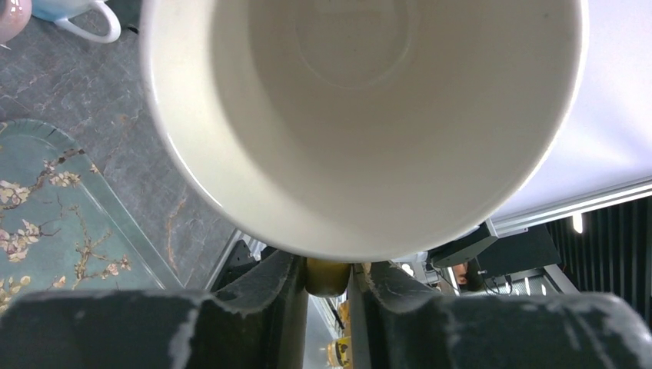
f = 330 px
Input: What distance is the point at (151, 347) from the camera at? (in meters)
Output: The depth is 0.030 m.
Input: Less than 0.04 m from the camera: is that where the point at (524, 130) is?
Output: no
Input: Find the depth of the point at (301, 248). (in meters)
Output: It's 0.079 m away.
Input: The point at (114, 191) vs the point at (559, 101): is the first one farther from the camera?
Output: yes
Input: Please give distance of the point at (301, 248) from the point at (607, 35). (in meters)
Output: I'd say 0.822 m.
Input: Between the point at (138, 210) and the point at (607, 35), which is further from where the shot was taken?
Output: The point at (607, 35) is further.
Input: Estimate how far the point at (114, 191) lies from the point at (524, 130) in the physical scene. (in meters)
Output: About 0.462 m, straight-line.
